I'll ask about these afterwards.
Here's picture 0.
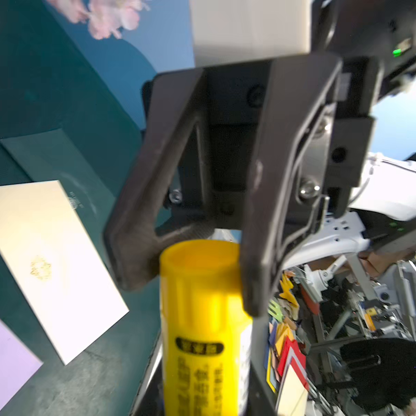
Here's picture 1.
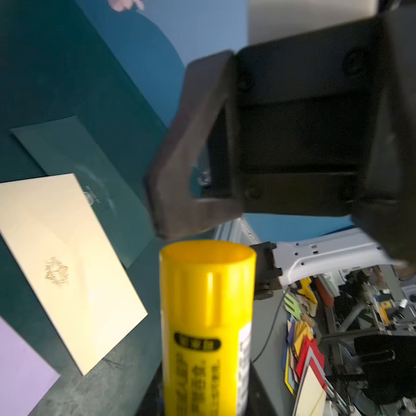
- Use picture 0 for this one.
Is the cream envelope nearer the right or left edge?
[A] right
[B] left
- [B] left
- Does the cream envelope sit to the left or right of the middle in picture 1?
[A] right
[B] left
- [B] left
